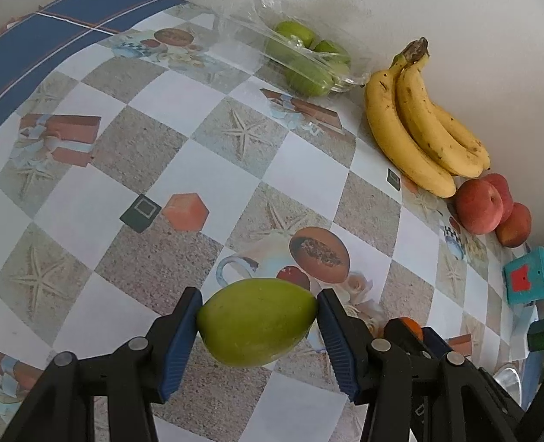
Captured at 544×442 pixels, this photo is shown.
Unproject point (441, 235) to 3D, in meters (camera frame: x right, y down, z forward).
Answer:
(0.197, 0.016, 0.262)

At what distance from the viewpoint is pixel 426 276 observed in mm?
229

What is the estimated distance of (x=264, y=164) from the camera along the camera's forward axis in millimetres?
212

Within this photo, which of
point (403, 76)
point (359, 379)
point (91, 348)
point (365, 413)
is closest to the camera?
point (359, 379)

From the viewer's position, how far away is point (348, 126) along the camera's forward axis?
0.28 m

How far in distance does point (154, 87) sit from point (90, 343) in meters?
0.21

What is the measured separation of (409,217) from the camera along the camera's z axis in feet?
0.82

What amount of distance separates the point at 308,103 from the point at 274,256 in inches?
6.97

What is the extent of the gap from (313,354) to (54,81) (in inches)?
13.28

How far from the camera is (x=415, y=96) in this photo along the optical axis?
0.762ft

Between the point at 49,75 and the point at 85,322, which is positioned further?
the point at 49,75

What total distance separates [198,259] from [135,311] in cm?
5.4

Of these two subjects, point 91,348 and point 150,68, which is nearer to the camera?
point 91,348

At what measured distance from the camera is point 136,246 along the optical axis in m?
0.16

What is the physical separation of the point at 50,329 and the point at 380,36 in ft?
1.53

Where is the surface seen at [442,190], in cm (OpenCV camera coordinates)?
(20.1, -3.6, 26.5)

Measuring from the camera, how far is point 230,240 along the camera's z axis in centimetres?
18.0

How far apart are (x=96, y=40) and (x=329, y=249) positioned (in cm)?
35.1

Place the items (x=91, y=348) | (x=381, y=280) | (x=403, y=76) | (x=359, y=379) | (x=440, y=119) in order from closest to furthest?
1. (x=359, y=379)
2. (x=91, y=348)
3. (x=381, y=280)
4. (x=403, y=76)
5. (x=440, y=119)

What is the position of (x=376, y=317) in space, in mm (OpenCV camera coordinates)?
(87, 78, 196)

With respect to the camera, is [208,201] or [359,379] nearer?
[359,379]

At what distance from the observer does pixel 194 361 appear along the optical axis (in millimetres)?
142

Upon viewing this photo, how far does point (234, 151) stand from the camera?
207 mm
